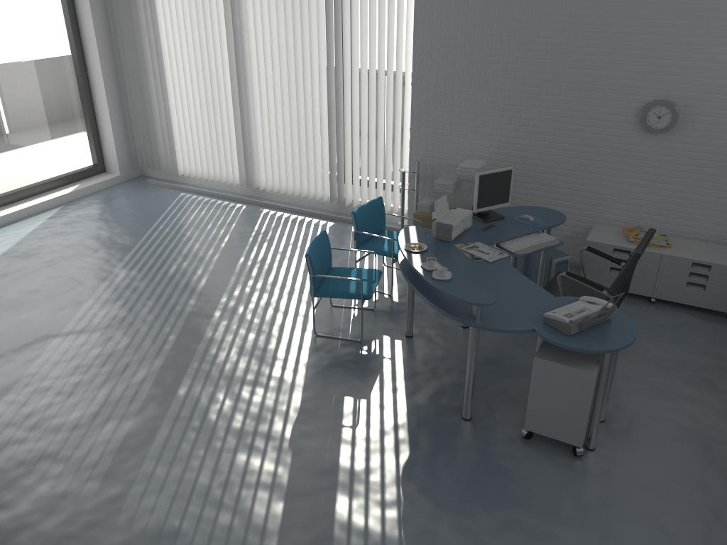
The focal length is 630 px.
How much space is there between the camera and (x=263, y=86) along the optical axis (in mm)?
7178

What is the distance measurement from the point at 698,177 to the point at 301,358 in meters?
3.67

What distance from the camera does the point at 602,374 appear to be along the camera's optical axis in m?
3.59

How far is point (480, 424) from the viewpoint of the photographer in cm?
405

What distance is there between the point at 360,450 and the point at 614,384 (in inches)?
74.8

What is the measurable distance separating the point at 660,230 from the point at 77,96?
7.01 meters

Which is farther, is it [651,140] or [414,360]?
[651,140]

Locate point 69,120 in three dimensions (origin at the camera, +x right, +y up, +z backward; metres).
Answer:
(-3.74, 1.93, -8.00)

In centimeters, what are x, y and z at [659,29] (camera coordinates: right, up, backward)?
(237, 195, -505)

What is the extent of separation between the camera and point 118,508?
3.43m

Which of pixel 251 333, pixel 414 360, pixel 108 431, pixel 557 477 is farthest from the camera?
pixel 251 333

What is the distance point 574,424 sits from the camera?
3711mm

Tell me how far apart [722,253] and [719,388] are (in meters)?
1.39

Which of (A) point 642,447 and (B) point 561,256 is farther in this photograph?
(B) point 561,256

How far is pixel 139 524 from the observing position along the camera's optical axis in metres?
3.33

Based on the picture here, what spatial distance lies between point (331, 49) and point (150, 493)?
15.8ft

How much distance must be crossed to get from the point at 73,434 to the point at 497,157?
434 centimetres

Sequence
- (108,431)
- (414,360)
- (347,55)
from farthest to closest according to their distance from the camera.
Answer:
(347,55) > (414,360) > (108,431)

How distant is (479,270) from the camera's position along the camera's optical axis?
4337 mm

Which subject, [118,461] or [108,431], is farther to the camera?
[108,431]

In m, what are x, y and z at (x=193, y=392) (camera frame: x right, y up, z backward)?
(-1.18, -0.83, -4.36)

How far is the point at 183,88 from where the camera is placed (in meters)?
7.72

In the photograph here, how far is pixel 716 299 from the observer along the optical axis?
522 cm
